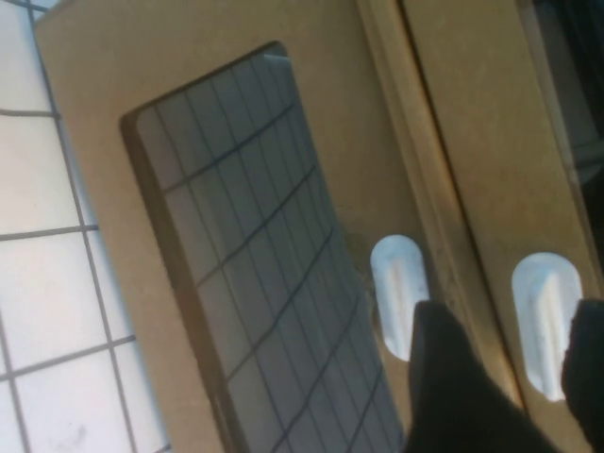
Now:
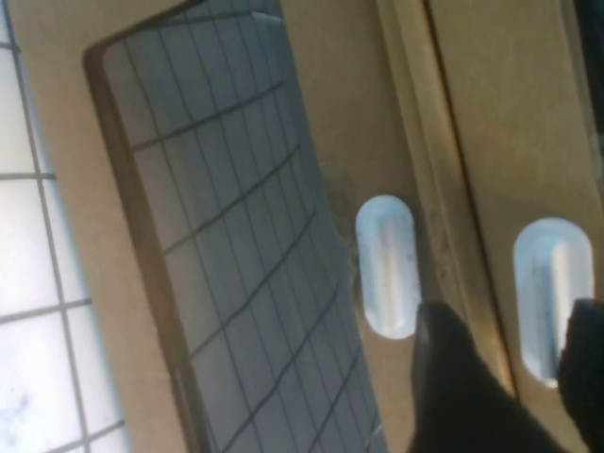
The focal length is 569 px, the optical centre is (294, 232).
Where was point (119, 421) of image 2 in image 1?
[166, 445]
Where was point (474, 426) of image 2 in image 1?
on the gripper
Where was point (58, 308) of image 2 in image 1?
[106, 346]
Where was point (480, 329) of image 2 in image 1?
[487, 351]
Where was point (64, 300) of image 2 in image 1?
[111, 339]
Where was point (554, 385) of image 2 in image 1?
[557, 397]
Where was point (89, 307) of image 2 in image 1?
[133, 343]
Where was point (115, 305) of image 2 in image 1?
[157, 341]
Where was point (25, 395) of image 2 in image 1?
[82, 428]
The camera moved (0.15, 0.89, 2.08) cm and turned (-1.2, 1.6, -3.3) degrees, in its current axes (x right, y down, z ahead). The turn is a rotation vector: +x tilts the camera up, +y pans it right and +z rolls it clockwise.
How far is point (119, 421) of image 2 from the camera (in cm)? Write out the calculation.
Same point in image 1: (166, 445)
Lens distortion: small
Corrected for the turn = (166, 445) rotated by (1.2, -1.6, 3.3) degrees = (138, 425)
Disparity in x = 138 - 119 = 19 px
Pixels from centre = 138 - 294 = -156 px
Depth = (focal length * move right - pixels from centre * move ahead) / disparity = (569 * 0.15 - (-156) * 2.08) / 19 = (85.35 - (-324.48)) / 19 = 409.83 / 19 = 21.6 cm
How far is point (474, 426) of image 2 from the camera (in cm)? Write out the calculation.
Same point in image 1: it moves with the camera, so can't triangulate
Depth ~ 7.0 cm
